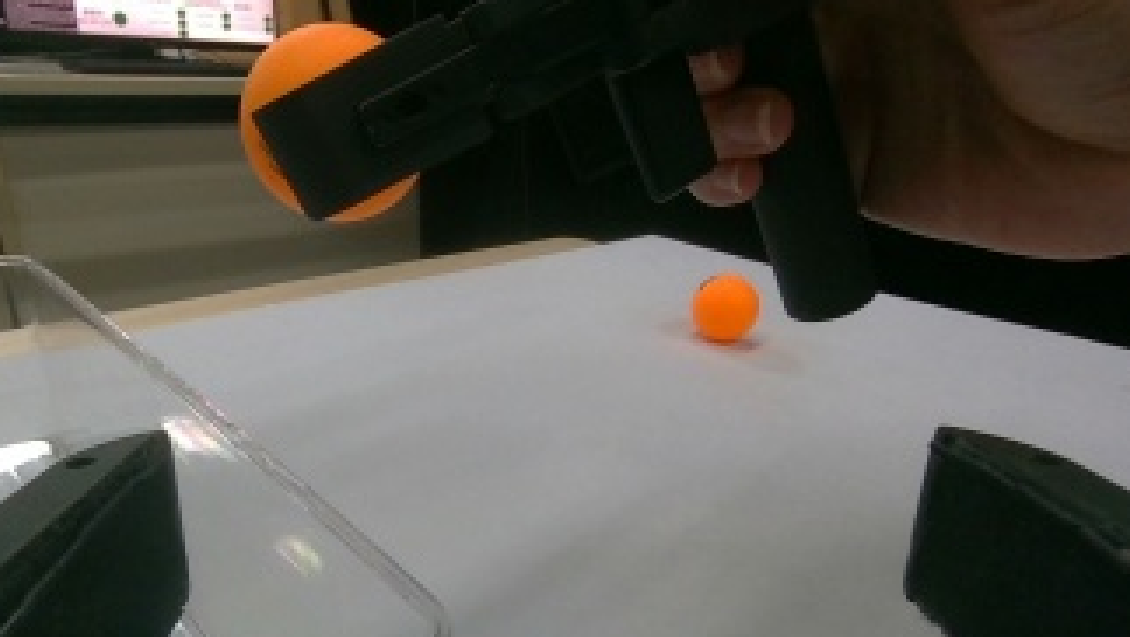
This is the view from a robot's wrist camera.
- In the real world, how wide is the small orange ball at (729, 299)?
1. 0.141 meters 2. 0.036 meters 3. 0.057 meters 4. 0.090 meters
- 2. 0.036 meters
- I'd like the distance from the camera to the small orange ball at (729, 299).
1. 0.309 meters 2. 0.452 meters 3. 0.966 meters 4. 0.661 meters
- 2. 0.452 meters
